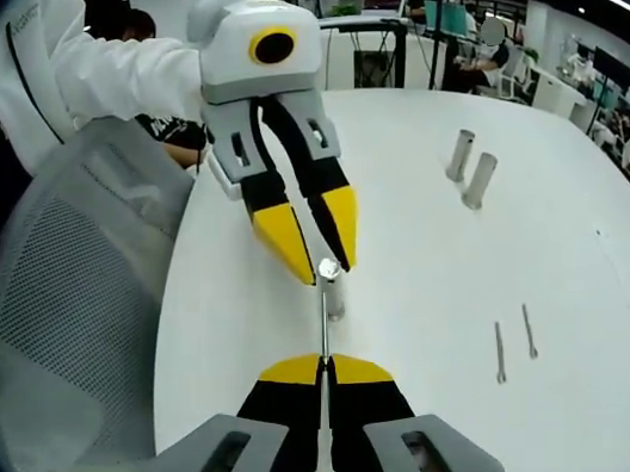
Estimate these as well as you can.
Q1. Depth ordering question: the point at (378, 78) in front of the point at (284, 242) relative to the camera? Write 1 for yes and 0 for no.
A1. 0

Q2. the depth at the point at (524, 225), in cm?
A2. 22.2 centimetres

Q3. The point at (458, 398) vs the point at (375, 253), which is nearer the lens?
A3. the point at (458, 398)

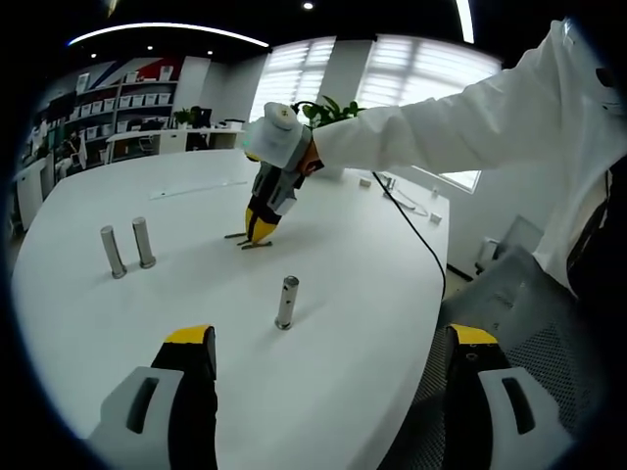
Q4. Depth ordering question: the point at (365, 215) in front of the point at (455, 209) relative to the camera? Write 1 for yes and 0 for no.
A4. 1

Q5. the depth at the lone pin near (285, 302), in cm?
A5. 17.9 centimetres

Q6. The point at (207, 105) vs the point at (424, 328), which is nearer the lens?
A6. the point at (424, 328)

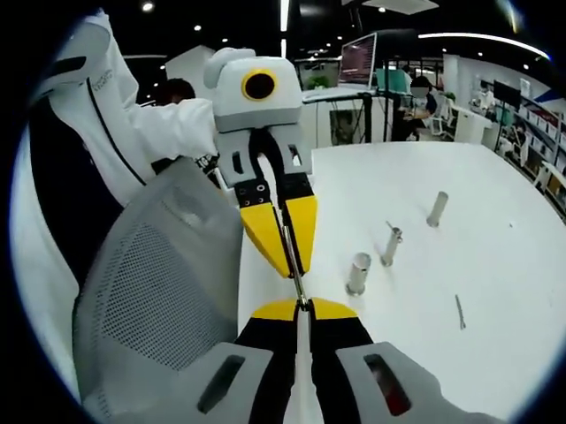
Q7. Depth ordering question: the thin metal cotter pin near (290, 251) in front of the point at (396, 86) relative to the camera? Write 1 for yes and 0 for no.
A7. 1

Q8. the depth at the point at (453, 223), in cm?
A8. 25.8 centimetres

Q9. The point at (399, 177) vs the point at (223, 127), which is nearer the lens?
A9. the point at (223, 127)

